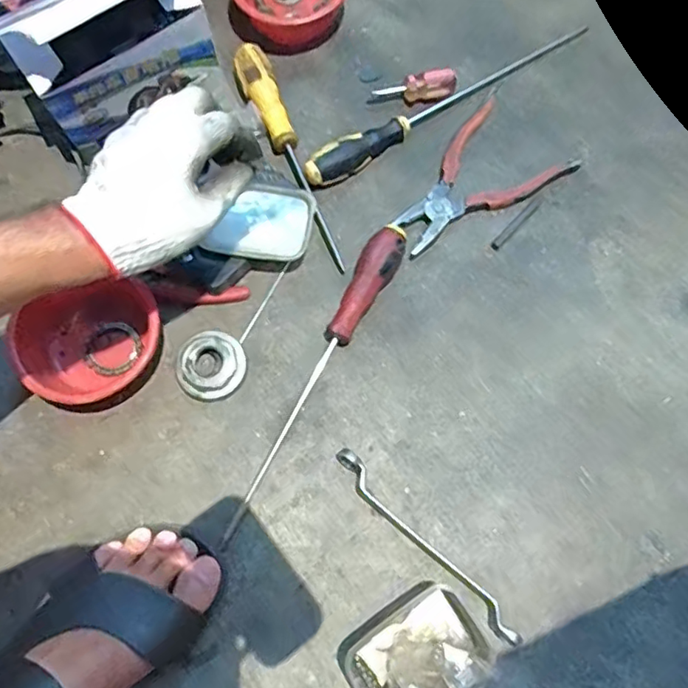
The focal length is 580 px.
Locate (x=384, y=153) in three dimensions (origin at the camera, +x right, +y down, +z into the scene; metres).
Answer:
(0.040, -0.188, 0.572)

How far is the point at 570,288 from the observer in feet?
1.77

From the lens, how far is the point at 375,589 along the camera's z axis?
0.46 metres

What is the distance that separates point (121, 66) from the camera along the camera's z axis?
1.631ft

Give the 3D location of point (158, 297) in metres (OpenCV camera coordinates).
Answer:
(-0.169, -0.043, 0.529)

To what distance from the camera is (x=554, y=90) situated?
1.958 ft

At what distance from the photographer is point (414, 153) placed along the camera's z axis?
0.57m

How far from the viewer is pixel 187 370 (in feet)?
1.60

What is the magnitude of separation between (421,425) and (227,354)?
0.18m

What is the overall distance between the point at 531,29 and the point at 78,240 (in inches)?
20.51

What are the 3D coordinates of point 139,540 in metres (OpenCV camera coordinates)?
(-0.157, 0.151, 0.447)

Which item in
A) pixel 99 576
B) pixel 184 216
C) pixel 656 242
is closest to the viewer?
pixel 184 216

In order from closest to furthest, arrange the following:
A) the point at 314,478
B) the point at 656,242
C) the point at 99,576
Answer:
the point at 99,576
the point at 314,478
the point at 656,242

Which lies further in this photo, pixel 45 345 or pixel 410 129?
pixel 410 129

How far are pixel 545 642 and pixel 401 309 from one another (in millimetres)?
294

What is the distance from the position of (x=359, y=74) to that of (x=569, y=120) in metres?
0.22

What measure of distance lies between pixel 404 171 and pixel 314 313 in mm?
168

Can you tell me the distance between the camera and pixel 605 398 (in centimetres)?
50.8

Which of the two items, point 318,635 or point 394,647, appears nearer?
point 394,647

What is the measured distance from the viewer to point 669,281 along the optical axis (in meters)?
0.54

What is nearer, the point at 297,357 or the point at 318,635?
the point at 318,635

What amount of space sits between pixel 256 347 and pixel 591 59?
0.46 m

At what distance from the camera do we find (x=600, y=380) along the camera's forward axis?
0.51 m
